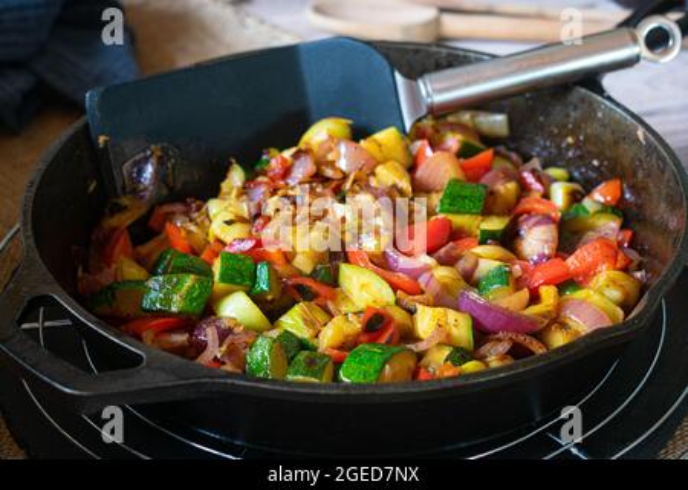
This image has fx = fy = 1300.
**Question:** The stainless steel spatula handle located at (535, 68) is how far from the red onion piece located at (494, 316)? [metres]
**Answer:** Roughly 0.137 m in a straight line.

**Question:** The green zucchini piece located at (378, 363) is how far from the spatula located at (324, 89)? [metres]
**Answer:** Roughly 0.192 m in a straight line.

**Question:** Can you estimate how wide the stainless steel spatula handle located at (535, 68) actually is? [metres]
**Answer:** About 0.017 m.

